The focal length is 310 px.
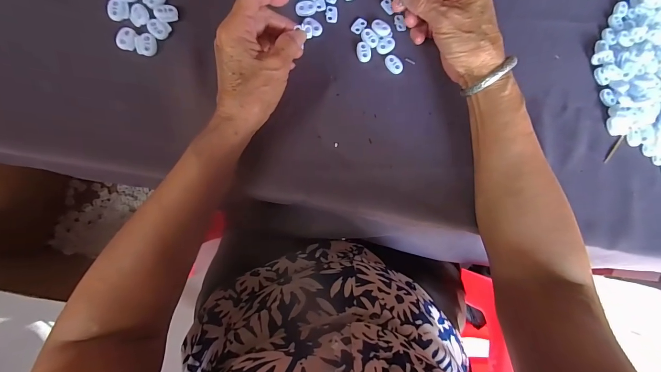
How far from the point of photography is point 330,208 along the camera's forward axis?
0.343m

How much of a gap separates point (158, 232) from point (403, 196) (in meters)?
0.245

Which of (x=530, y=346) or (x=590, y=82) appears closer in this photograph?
(x=530, y=346)

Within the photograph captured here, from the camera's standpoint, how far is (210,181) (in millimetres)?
279

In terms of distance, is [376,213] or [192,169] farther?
[376,213]

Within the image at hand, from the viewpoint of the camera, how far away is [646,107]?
0.379 m

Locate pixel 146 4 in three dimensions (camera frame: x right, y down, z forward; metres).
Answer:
(-0.188, -0.186, 0.321)

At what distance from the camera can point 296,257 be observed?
371 millimetres

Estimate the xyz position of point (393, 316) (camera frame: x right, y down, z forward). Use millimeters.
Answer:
(62, 128, 304)

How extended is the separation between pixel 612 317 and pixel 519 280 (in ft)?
8.064

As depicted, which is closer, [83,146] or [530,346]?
[530,346]

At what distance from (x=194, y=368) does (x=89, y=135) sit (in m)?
0.329

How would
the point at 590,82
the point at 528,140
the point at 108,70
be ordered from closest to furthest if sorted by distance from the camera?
the point at 528,140
the point at 590,82
the point at 108,70

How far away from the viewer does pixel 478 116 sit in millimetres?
317

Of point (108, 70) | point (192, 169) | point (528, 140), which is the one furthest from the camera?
point (108, 70)

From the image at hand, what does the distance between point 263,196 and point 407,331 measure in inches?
7.68

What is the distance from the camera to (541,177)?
0.985 ft

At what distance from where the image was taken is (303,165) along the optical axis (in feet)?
1.096

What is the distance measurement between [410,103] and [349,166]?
10.0 cm

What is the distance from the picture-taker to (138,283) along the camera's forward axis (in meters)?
0.263

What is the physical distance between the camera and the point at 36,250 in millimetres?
712

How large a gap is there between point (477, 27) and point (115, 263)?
0.375 metres

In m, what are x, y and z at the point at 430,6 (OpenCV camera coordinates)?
(0.095, -0.169, 0.297)
